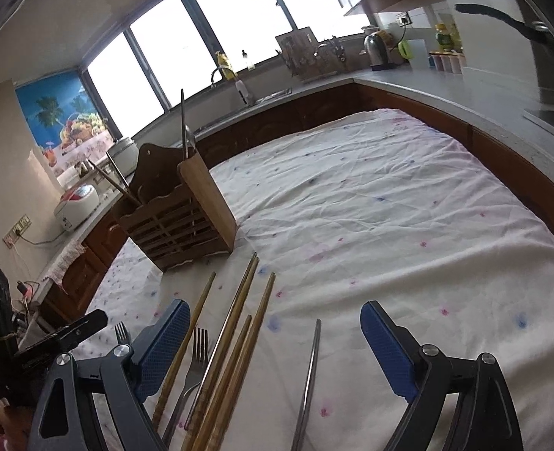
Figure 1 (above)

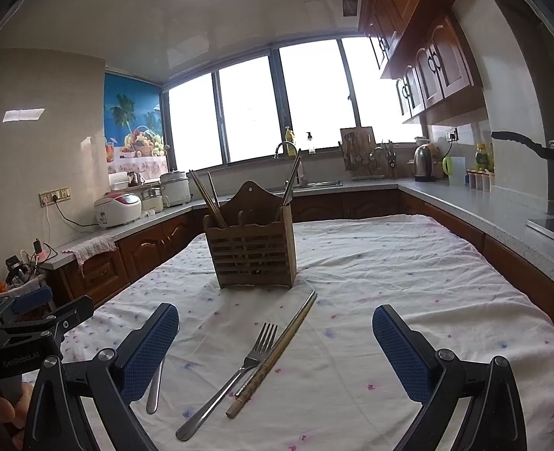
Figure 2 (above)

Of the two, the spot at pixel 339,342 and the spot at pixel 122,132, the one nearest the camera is the spot at pixel 339,342.
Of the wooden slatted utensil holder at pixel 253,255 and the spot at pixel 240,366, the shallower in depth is the spot at pixel 240,366.
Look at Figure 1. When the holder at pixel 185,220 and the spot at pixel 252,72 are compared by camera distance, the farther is the spot at pixel 252,72.
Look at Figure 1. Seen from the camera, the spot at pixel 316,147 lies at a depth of 0.486 m.
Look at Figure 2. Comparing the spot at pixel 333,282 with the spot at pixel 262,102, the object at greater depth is the spot at pixel 262,102.
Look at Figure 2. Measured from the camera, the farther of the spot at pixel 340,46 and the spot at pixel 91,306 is the spot at pixel 340,46.
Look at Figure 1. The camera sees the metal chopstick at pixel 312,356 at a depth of 0.165 m.
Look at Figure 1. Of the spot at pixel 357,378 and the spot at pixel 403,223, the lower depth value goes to the spot at pixel 357,378.
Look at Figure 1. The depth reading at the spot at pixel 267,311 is 0.220 m.
